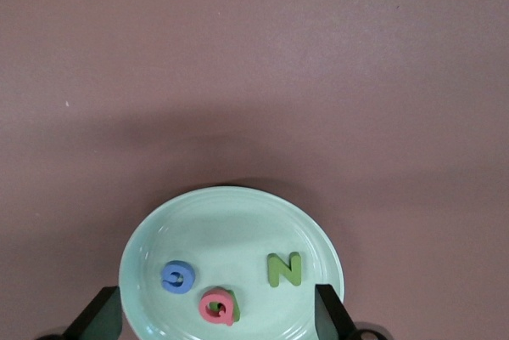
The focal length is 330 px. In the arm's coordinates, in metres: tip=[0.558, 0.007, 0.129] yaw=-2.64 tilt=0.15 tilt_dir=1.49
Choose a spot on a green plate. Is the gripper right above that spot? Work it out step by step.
Green plate: at (221, 229)
Where the gripper would land: (237, 203)
Offset right in the image ≈ -0.015 m
Offset up in the image ≈ -0.025 m
Image right, in the arm's axes = (cos(yaw), sin(yaw)) = (cos(-2.64), sin(-2.64)) = (-0.877, -0.481)
Image up, in the arm's axes = (-sin(yaw), cos(yaw)) = (0.481, -0.877)
Move = offset right * image right + offset up * image up = -0.015 * (-0.877, -0.481) + (-0.025) * (0.481, -0.877) = (0.001, 0.029) m
New position = tip + move = (0.558, 0.007) + (0.001, 0.029) = (0.559, 0.036) m
Distance to move = sqrt(0.001^2 + 0.029^2) = 0.029 m
Lined up (within 0.02 m)? 0.029 >= 0.02, so no
